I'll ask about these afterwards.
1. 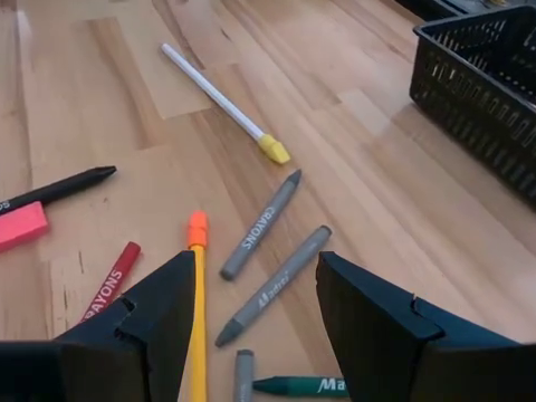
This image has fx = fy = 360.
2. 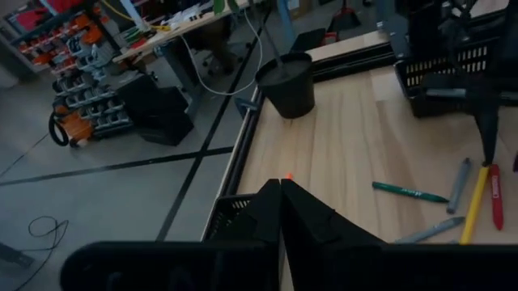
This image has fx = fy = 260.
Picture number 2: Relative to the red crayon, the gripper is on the left.
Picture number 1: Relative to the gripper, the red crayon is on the left.
